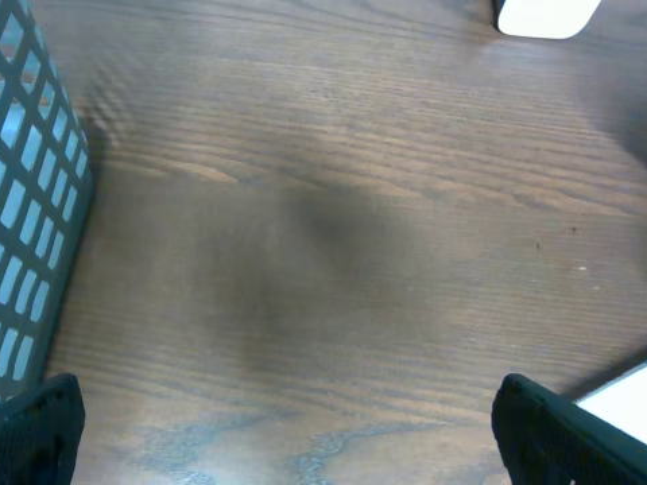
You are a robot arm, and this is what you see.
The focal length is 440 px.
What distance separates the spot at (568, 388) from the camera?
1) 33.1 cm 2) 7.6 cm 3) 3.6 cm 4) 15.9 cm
1
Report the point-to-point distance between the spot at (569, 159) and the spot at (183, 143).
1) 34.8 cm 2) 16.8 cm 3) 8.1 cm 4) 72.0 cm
1
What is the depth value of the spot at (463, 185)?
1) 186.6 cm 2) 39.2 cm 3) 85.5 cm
2
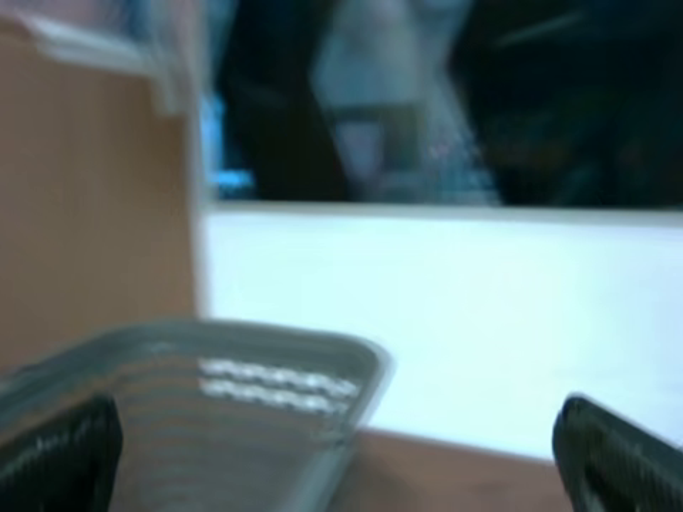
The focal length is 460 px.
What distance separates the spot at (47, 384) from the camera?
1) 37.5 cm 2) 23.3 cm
1
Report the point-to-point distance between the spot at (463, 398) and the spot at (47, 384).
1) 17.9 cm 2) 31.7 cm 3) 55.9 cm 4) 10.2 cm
3
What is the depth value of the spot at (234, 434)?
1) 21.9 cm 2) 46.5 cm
2
